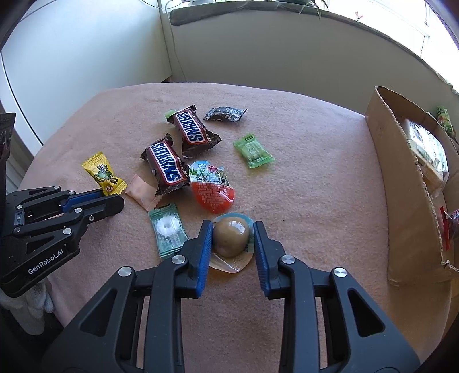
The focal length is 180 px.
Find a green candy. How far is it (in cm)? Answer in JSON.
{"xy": [252, 151], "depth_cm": 16.7}
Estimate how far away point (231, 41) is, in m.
0.486
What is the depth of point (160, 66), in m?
0.606
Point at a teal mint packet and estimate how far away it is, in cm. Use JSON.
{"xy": [168, 229], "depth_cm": 12.6}
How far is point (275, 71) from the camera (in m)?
0.532
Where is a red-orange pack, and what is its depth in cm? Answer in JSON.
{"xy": [212, 189], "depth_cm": 13.4}
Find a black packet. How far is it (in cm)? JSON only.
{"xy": [225, 113], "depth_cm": 20.2}
